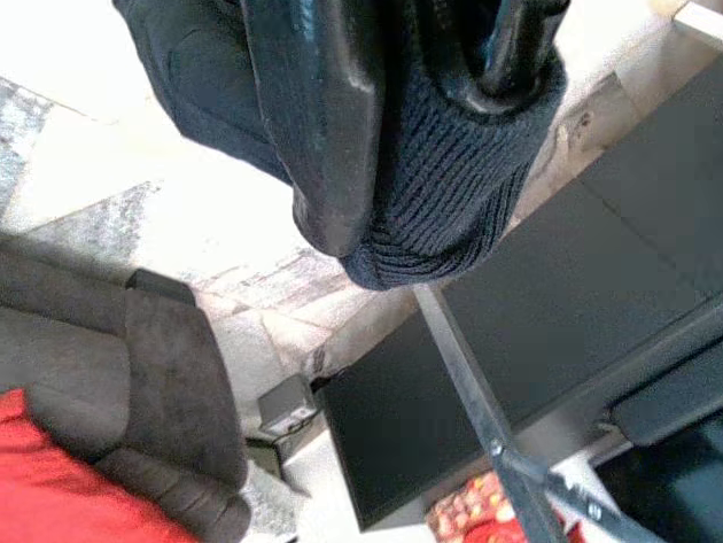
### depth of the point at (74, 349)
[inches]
about 25.9in

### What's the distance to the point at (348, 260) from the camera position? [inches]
about 3.8in

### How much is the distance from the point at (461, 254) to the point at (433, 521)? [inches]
about 39.1in

